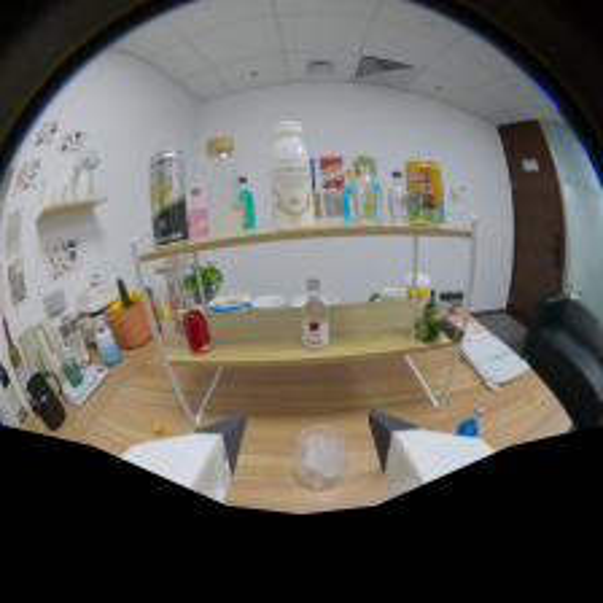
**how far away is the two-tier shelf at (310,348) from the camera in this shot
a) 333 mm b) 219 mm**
a

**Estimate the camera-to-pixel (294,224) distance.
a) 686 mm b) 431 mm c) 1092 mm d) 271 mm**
d

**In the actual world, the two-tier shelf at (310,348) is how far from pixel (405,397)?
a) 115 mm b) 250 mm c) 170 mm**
b

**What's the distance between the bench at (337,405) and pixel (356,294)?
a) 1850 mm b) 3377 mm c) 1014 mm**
a

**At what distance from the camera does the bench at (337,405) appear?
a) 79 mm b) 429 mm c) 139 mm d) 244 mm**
b

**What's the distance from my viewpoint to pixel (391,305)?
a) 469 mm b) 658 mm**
a

